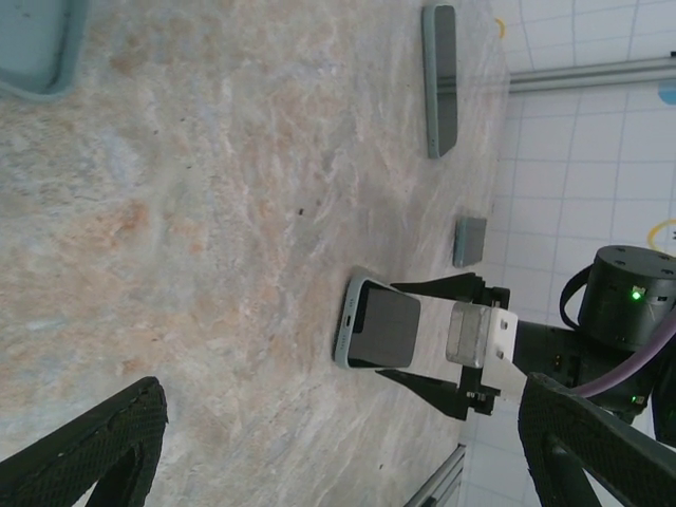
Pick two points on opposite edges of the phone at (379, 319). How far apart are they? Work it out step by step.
Physical size ≈ 7.3 cm
Opposite edges: (370, 367), (386, 284)
Size in the image = √((386 - 370)² + (367 - 284)²) = 85 px
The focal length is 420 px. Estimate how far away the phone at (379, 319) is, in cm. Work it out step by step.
Depth = focal length · physical size / size in the image = 420 · 7.3 / 85 = 36.1 cm
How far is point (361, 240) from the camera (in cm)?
33.9
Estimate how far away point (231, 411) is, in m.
0.230
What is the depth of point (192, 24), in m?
0.181
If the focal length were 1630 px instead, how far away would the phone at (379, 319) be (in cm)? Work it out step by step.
Depth = focal length · physical size / size in the image = 1630 · 7.3 / 85 = 140.0 cm
